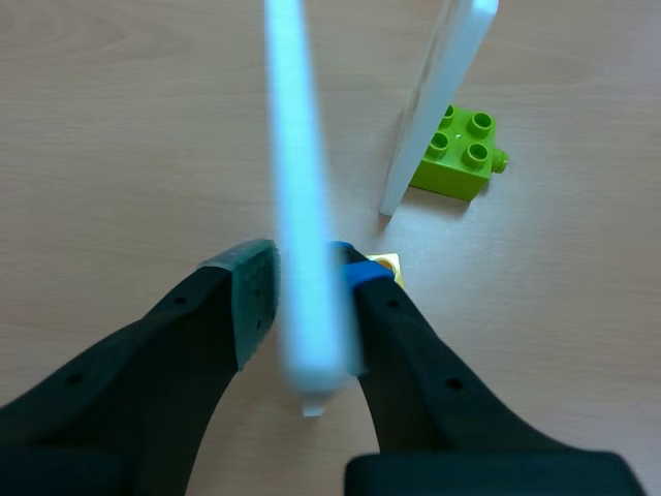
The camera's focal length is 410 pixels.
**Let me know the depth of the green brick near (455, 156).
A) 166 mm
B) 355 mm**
A

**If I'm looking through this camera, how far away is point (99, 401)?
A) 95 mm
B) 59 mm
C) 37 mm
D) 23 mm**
B

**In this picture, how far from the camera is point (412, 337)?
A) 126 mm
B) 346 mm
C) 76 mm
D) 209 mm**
C

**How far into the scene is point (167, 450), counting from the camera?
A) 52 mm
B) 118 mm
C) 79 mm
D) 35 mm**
C

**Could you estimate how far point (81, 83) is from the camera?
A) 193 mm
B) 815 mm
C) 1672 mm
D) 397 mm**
A

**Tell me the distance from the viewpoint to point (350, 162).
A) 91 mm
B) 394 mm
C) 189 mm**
C

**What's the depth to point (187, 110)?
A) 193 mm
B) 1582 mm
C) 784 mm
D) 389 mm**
A

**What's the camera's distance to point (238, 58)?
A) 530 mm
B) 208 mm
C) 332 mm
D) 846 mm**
B

